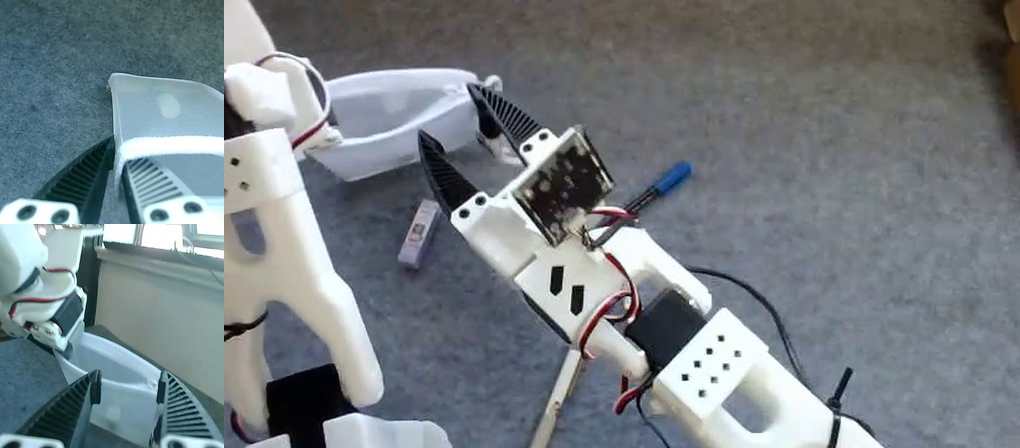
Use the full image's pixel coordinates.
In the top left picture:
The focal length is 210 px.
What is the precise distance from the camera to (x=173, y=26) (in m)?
0.320

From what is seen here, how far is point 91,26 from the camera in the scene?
12.59 inches

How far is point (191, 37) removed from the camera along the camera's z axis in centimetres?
31.8

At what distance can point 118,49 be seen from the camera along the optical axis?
0.316 m

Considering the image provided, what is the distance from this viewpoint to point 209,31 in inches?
12.54

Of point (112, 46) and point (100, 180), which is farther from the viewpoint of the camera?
point (112, 46)

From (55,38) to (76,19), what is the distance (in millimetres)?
43

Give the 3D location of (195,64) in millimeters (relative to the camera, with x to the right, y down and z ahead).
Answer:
(126, -71, 313)

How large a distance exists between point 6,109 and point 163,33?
10.04 inches

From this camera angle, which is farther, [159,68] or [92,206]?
[159,68]

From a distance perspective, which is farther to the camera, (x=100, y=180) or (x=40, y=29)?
(x=40, y=29)

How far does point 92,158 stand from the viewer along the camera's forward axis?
0.108m

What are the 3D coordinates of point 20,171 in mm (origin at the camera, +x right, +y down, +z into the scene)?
(-124, 81, 295)

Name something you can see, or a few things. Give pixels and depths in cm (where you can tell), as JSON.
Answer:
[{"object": "white mesh pouch", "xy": [182, 117]}, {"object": "grey worktop", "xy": [33, 70], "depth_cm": 31.2}]

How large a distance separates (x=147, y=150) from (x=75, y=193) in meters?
0.037

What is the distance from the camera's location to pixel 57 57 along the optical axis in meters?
0.314

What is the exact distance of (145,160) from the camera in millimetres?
102

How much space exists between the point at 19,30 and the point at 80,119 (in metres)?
0.161
